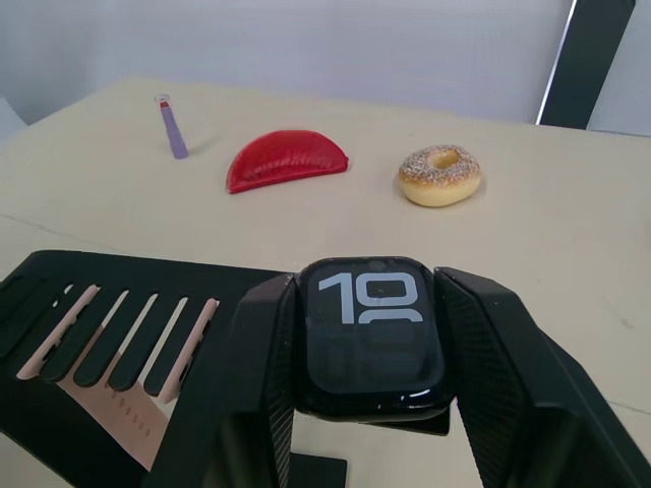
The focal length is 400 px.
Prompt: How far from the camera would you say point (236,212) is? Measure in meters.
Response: About 0.445 meters from the camera.

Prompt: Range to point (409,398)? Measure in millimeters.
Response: Somewhere near 77 millimeters.

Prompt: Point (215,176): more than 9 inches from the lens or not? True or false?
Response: true

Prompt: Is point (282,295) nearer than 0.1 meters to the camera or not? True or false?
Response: true

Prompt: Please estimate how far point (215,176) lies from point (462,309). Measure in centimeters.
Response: Looks like 46.8 centimeters.

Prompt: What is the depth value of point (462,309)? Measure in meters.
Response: Approximately 0.080 meters.

